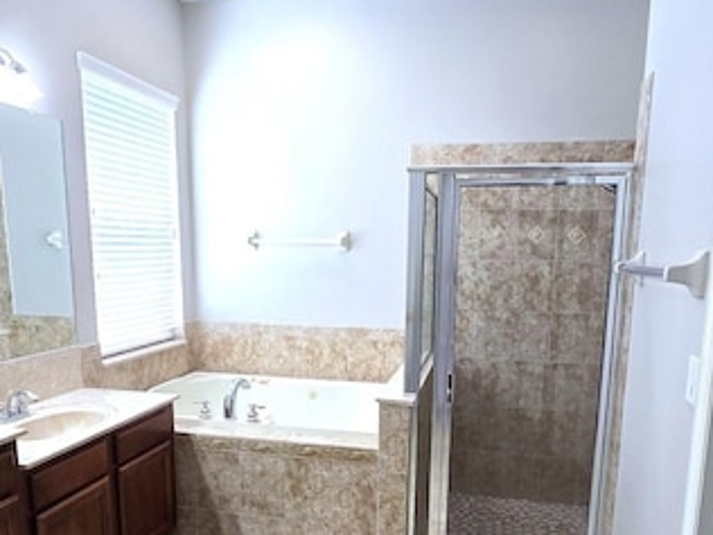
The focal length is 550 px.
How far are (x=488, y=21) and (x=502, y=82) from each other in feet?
1.14

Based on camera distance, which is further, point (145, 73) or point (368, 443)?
point (145, 73)

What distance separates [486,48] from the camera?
3448mm

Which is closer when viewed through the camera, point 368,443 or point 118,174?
point 368,443

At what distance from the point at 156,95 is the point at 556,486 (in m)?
3.35

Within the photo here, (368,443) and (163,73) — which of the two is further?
(163,73)

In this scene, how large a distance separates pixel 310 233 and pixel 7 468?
7.46ft

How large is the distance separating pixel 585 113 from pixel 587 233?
29.6 inches

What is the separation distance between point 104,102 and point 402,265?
6.26 feet

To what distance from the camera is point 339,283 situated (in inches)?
145

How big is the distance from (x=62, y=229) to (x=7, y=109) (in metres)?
0.55

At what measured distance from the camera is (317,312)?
3710 millimetres

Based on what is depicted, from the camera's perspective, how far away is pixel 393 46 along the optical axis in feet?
11.7

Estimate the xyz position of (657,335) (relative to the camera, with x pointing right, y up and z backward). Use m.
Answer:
(1.01, -0.24, -1.83)

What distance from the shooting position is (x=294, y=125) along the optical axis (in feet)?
12.2

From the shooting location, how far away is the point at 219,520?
2.68 metres

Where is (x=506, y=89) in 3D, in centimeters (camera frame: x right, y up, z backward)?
(88, 100, -343)

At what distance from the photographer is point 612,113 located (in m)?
3.29

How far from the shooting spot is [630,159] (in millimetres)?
3223

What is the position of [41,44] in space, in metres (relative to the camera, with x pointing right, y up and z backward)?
(-1.44, 0.98, -2.73)

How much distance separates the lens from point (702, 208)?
4.94 ft

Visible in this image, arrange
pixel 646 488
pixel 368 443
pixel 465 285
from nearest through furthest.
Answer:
1. pixel 646 488
2. pixel 368 443
3. pixel 465 285

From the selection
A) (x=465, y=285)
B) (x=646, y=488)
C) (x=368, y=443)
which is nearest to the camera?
(x=646, y=488)
